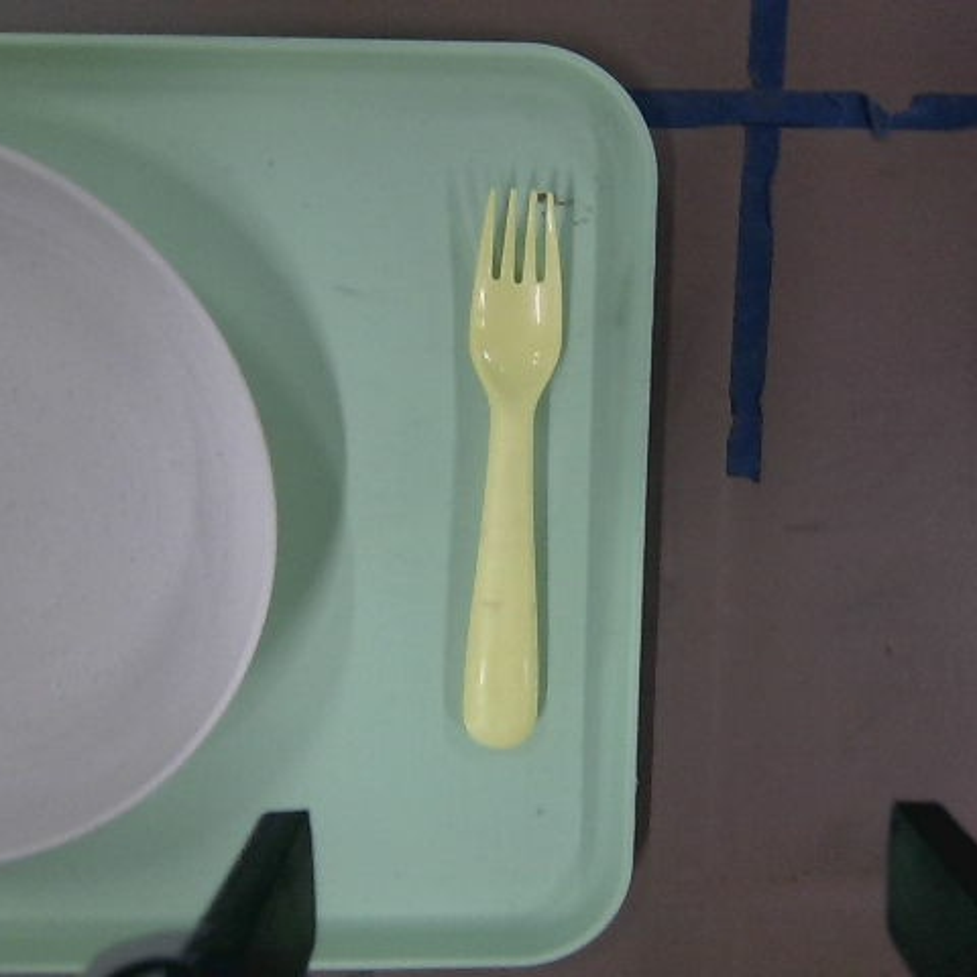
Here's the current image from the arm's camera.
How far must you still advance to be level with the plate at (76, 436)? Roughly is fine.
About 0.11 meters
What's the vertical misalignment between the gripper heading and the fork at (513, 300), seen in the wrist cam? Roughly is fine.
0.10 meters up
Homework: in the wrist camera image, how far above or below the gripper axis is the plate at (76, 436)? Roughly is fine.
0.06 meters up
need to line the fingers up with the plate at (76, 436), which way, left or right?
Left
Please estimate how far the fork at (513, 300) lies ahead of the gripper tips along its pointing axis. Roughly is fine.
About 0.11 meters
